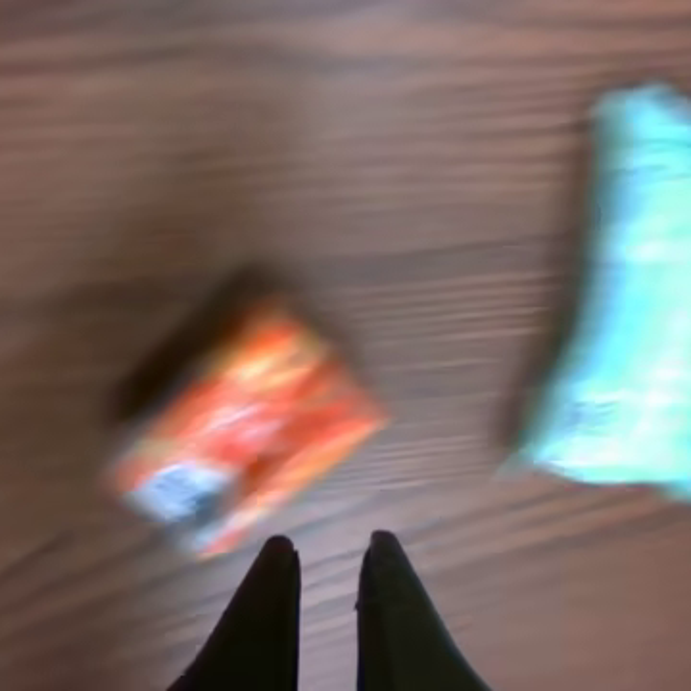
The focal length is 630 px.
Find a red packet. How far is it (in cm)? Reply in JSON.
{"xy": [269, 415], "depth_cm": 18.5}
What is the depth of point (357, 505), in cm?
23.6
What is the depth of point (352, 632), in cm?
25.4
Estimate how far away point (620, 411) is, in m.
0.207
